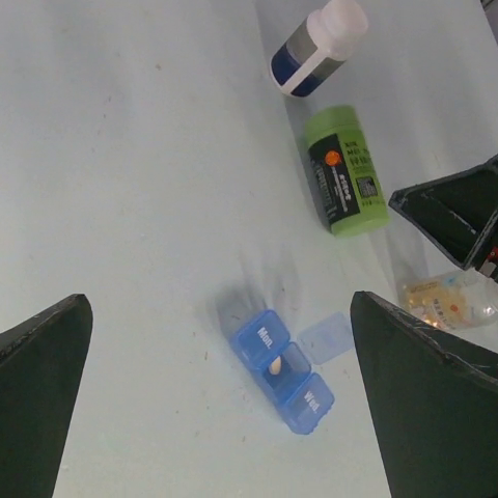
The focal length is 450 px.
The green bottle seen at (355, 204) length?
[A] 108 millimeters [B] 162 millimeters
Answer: A
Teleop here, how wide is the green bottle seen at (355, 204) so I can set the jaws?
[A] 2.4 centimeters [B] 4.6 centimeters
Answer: B
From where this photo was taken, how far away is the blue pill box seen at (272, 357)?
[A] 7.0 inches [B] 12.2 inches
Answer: B
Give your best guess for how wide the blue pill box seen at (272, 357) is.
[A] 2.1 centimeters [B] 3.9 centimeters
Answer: B
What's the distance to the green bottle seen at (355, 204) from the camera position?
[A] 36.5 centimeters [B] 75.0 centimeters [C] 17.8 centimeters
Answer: A
